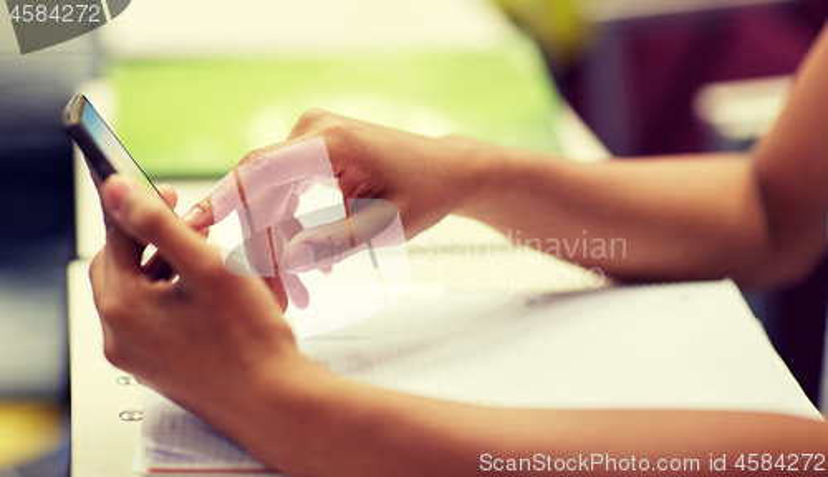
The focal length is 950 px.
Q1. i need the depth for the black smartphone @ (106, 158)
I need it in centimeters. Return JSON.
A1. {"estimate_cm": 58.8}

